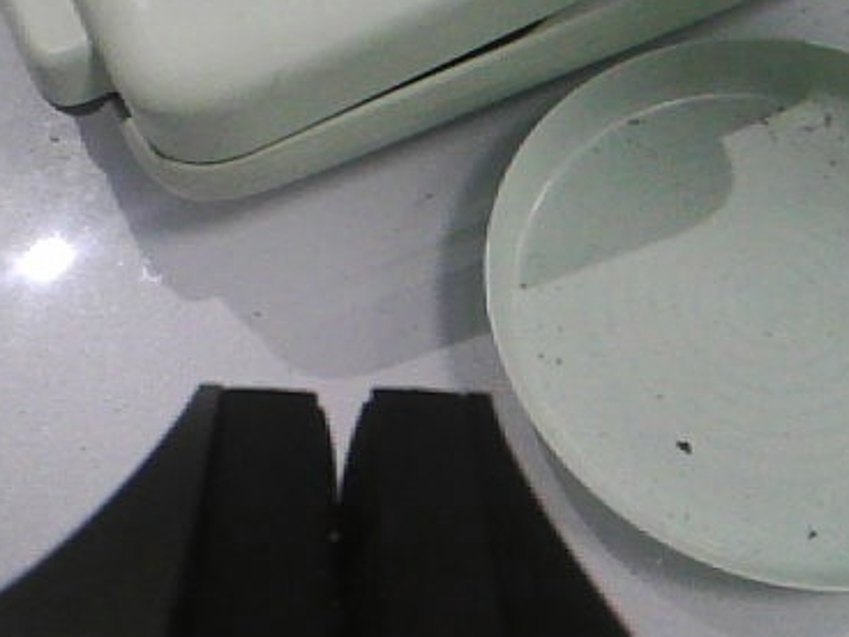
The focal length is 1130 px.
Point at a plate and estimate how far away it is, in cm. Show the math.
Position in the image: (787, 282)
Edge pixels: (783, 42), (783, 585)
Size in the image = 585 - 42 = 543 px
Real size ~ 18.2 cm
Depth = focal length * real size / size in the image = 1130 * 18.2 / 543 = 37.9 cm
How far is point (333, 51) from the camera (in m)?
0.32
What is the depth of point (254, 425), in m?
0.11
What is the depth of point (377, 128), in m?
0.36
